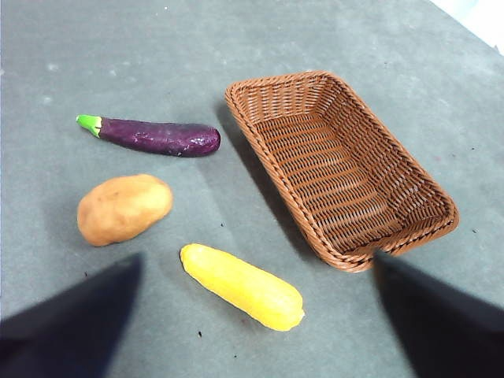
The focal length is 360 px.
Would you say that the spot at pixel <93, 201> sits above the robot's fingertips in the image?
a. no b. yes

b

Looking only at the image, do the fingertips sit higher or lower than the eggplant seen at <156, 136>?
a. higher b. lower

b

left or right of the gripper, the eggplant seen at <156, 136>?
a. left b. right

a

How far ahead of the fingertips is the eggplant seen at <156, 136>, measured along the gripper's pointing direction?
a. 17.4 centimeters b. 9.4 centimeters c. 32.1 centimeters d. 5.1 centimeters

c

